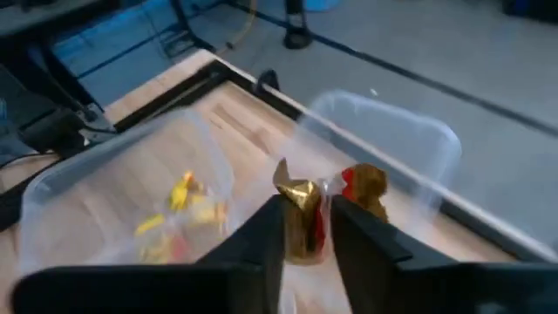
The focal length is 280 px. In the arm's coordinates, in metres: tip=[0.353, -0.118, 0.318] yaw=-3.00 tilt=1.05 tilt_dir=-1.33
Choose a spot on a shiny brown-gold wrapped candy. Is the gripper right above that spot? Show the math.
Shiny brown-gold wrapped candy: at (300, 221)
Spot straight below the gripper: (311, 205)
Error right in the picture ≈ -0.004 m
Error up in the picture ≈ -0.008 m
Picture right, in the arm's axes = (cos(yaw), sin(yaw)) = (cos(-3.00), sin(-3.00)) = (-0.990, -0.141)
Picture up, in the arm's axes = (-sin(yaw), cos(yaw)) = (0.141, -0.990)
Move = error right × picture right + error up × picture up = -0.004 × (-0.990, -0.141) + (-0.008) × (0.141, -0.990) = (0.003, 0.008) m
New position = tip + move = (0.353, -0.118) + (0.003, 0.008) = (0.356, -0.110) m
Distance to move = √(0.003² + 0.008²) = 0.009 m
Lined up (within 0.02 m)? 0.009 < 0.02, so yes
